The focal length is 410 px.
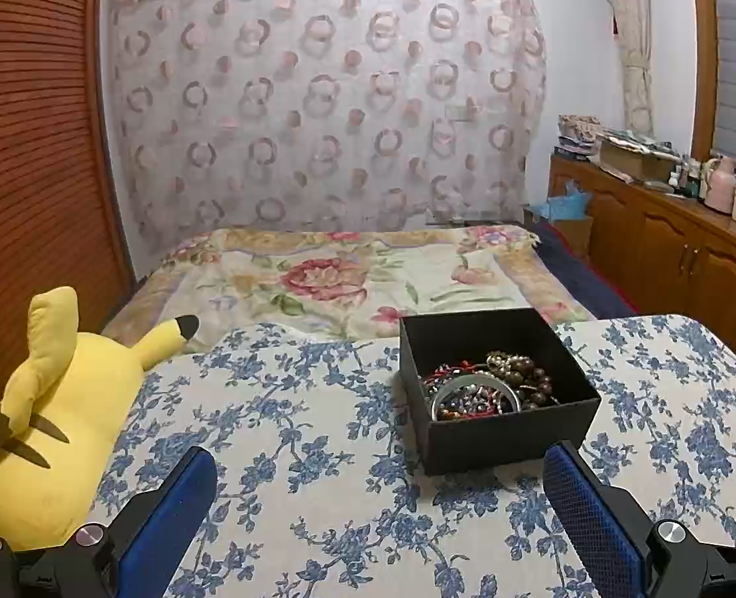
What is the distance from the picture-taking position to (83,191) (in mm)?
917

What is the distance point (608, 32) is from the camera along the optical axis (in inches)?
68.66

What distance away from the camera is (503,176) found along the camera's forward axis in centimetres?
212.7

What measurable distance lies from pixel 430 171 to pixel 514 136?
0.52 m

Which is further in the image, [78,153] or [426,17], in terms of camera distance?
[426,17]

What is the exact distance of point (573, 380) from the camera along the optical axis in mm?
283

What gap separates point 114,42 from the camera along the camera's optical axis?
1.52m

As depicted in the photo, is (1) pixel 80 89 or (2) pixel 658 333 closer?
(2) pixel 658 333

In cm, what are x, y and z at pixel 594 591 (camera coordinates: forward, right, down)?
(17.1, 13.7, 17.4)

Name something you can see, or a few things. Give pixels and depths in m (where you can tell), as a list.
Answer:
- bangle (471, 390)
- blue-flowered table (315, 579): 0.199 m

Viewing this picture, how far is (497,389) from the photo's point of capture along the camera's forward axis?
302 millimetres

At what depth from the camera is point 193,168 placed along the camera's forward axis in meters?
1.93

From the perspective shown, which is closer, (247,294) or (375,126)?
(247,294)

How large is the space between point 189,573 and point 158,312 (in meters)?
0.88

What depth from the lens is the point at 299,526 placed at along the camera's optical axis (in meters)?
0.23

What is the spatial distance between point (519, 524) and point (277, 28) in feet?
7.09

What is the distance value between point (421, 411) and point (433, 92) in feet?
6.66

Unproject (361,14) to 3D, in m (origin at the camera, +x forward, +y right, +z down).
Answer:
(1.692, -0.043, -1.441)
